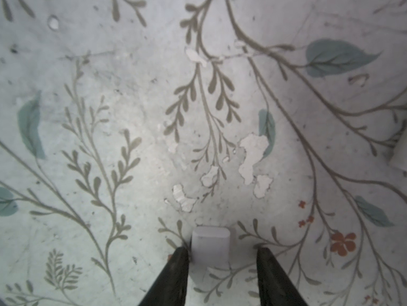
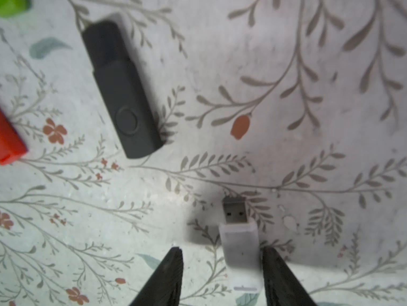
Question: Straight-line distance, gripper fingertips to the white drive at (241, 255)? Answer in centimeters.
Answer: Approx. 1.1 cm

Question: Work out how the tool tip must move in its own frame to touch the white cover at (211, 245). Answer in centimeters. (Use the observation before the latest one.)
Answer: Left 0.6 cm; up 0.9 cm; forward 0.1 cm

